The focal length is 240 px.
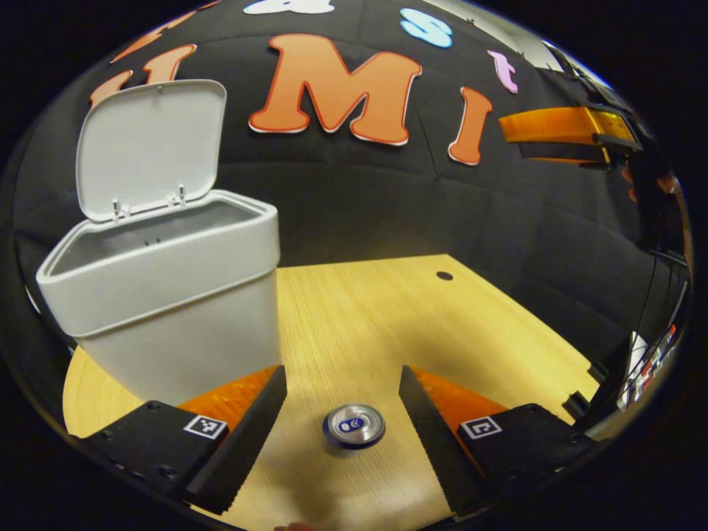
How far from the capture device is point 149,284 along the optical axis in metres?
0.11

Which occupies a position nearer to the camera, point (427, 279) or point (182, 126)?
point (182, 126)

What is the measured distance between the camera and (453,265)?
0.80 meters

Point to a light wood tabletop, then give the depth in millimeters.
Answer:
(384, 310), 537 millimeters

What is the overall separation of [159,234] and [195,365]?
8.44 inches

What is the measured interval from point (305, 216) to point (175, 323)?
461mm

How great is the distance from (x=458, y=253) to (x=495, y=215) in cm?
24.4

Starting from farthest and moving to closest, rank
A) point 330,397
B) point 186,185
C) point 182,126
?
point 330,397 > point 186,185 > point 182,126

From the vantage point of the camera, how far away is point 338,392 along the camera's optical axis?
0.33m

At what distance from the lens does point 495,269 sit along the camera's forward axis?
946 millimetres

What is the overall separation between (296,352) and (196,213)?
1.036ft

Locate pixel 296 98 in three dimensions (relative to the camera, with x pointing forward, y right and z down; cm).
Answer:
(35.2, -10.8, -38.4)

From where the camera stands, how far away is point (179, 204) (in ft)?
0.85

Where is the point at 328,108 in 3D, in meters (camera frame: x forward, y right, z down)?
(0.389, -0.047, -0.371)

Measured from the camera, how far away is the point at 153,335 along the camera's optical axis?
12.5cm

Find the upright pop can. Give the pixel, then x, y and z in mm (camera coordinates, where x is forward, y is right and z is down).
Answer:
(353, 425), at (212, 2, 207)

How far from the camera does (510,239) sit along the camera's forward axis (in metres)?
0.88

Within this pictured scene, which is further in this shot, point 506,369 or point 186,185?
point 506,369

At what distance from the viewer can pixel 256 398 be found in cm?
9.6

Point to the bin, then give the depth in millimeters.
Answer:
[163, 295], 121 millimeters
